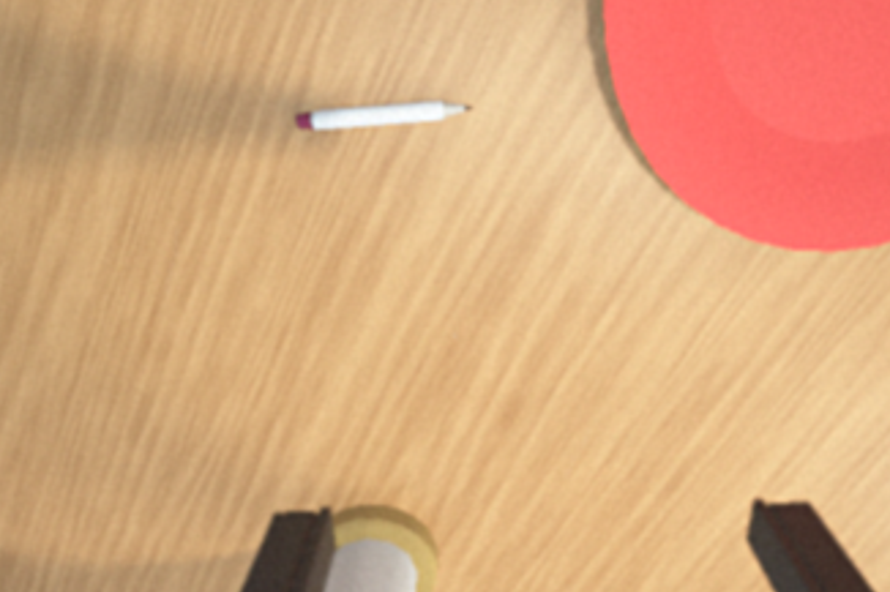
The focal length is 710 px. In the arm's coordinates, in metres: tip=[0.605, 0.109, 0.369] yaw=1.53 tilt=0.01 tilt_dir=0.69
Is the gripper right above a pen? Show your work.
Pen: pixel (375, 115)
Where the gripper would land: (492, 189)
Gap right in the image ≈ -0.061 m
Gap up in the image ≈ 0.040 m
Image right, in the arm's axes = (cos(yaw), sin(yaw)) = (cos(1.53), sin(1.53)) = (0.041, 0.999)
Image up, in the arm's axes = (-sin(yaw), cos(yaw)) = (-0.999, 0.041)
Move = gap right × image right + gap up × image up = -0.061 × (0.041, 0.999) + 0.040 × (-0.999, 0.041) = (-0.042, -0.059) m
Goal = tip + move = (0.605, 0.109) + (-0.042, -0.059) = (0.563, 0.050) m
Distance to move = √((-0.042)² + (-0.059)²) = 0.072 m
Lined up (within 0.02 m)? 0.072 ≥ 0.02, so no
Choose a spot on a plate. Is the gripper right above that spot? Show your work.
Plate: pixel (872, 25)
Where the gripper would land: (492, 189)
Gap right in the image ≈ 0.193 m
Gap up in the image ≈ 0.080 m
Image right, in the arm's axes = (cos(yaw), sin(yaw)) = (cos(1.53), sin(1.53)) = (0.041, 0.999)
Image up, in the arm's axes = (-sin(yaw), cos(yaw)) = (-0.999, 0.041)
Move = gap right × image right + gap up × image up = 0.193 × (0.041, 0.999) + 0.080 × (-0.999, 0.041) = (-0.072, 0.196) m
Goal = tip + move = (0.605, 0.109) + (-0.072, 0.196) = (0.533, 0.305) m
Distance to move = √((-0.072)² + 0.196²) = 0.209 m
Lined up (within 0.02 m)? 0.209 ≥ 0.02, so no
